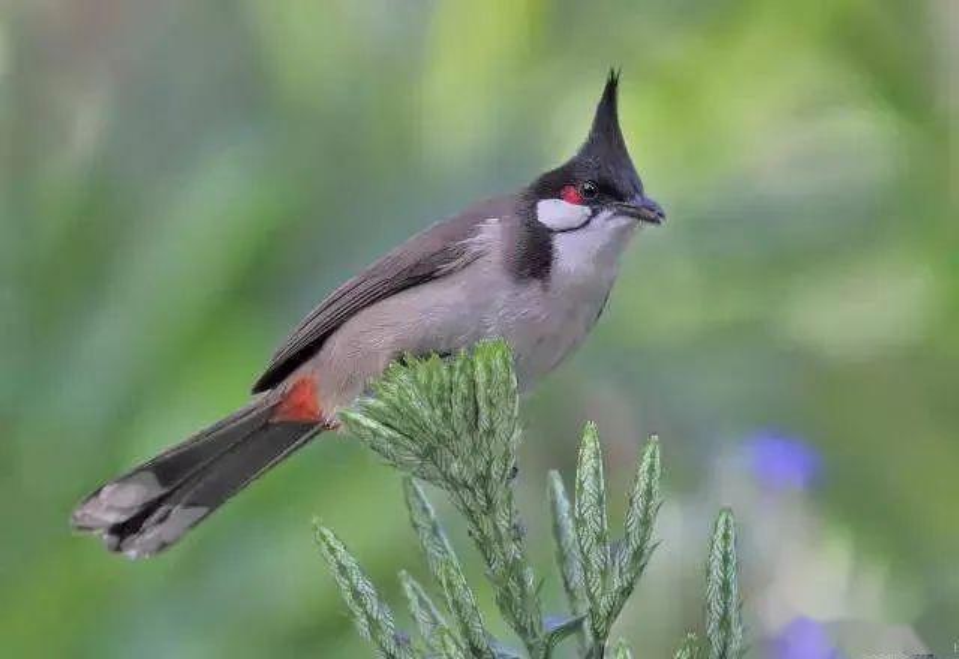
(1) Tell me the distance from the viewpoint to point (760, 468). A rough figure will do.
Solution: Maybe 69 cm.
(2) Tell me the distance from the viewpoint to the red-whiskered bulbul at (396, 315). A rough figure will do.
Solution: Maybe 57 cm.
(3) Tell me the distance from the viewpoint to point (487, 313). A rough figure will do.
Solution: Maybe 55 cm.
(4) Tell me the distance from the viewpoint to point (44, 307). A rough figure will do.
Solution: Maybe 75 cm.
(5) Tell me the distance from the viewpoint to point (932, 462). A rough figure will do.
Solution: Maybe 68 cm.
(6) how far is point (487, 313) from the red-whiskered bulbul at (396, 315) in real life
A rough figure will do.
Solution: About 3 cm.
